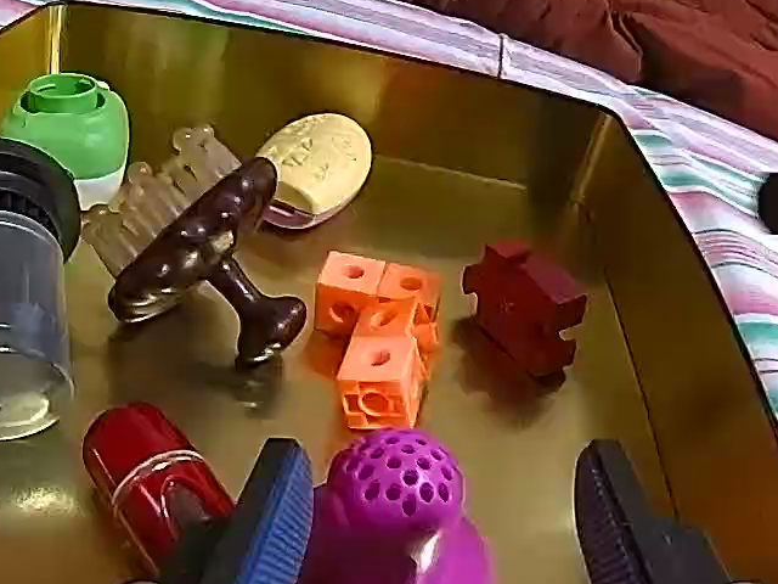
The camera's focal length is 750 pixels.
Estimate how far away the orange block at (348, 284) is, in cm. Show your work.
True span ≈ 2.7 cm
Edges: (337, 333), (355, 255)
Span in pixels = √((355 - 337)² + (333 - 255)²) = 80 px
Depth = focal length · true span / span in pixels = 750 · 2.7 / 80 = 25.3 cm
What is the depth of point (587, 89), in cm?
52.0
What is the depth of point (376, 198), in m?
0.324
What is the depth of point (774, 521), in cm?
16.4
